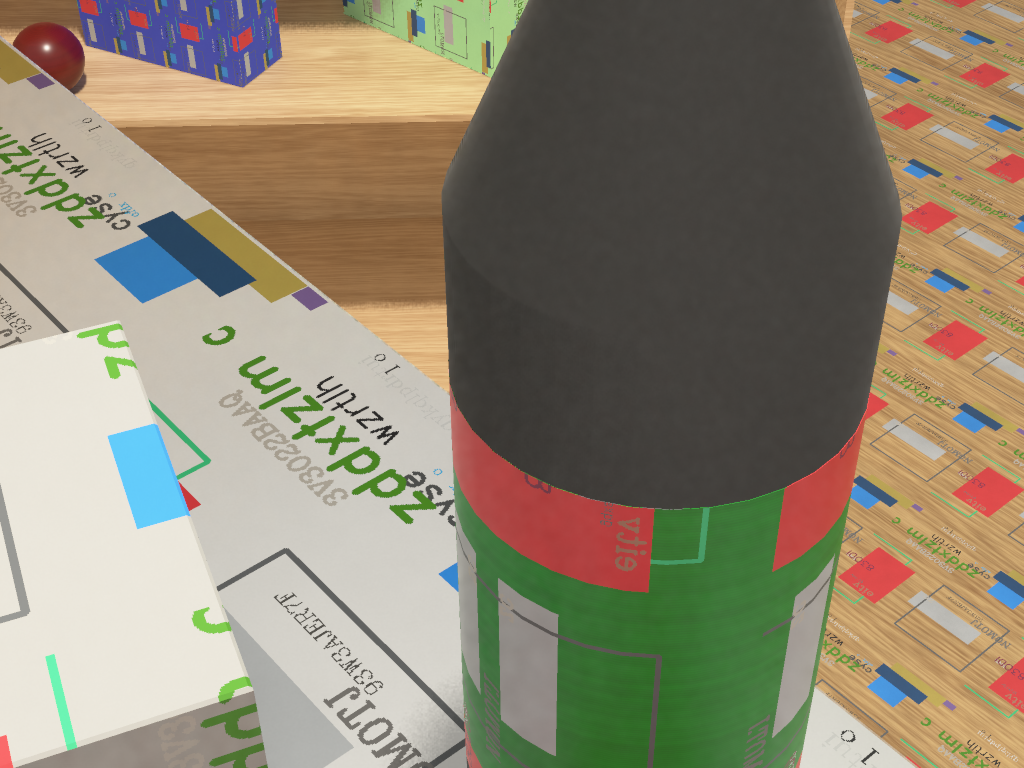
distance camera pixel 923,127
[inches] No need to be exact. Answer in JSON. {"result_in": 90}
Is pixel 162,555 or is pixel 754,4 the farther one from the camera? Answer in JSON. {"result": "pixel 162,555"}
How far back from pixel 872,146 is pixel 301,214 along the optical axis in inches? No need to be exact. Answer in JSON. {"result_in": 53}
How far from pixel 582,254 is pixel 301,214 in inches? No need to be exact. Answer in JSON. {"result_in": 55}
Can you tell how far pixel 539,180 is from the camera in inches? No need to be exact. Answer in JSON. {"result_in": 9}
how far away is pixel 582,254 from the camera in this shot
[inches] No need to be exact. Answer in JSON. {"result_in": 9}
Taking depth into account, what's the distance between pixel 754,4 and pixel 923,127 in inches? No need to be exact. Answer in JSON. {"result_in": 85}
